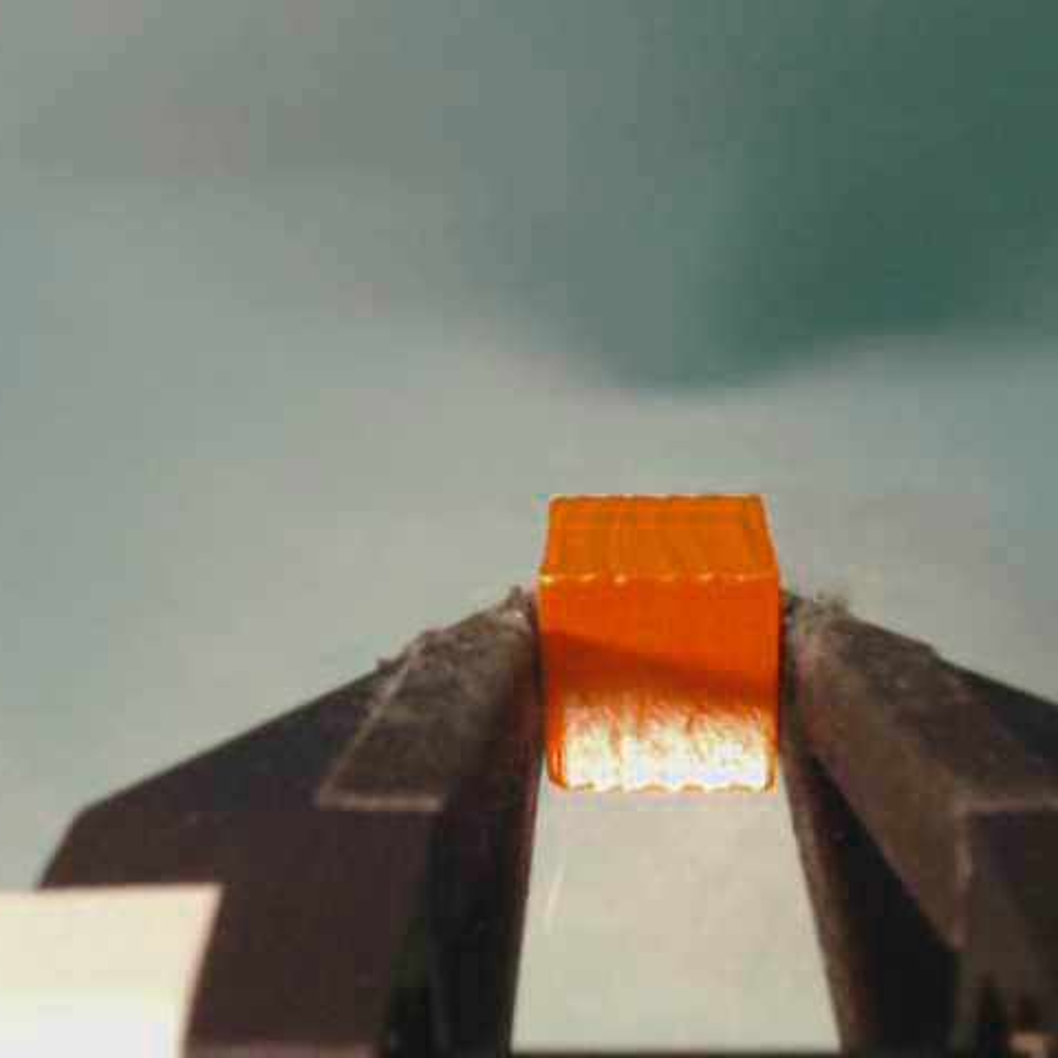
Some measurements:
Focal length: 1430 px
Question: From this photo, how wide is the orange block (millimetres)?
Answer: 22 mm

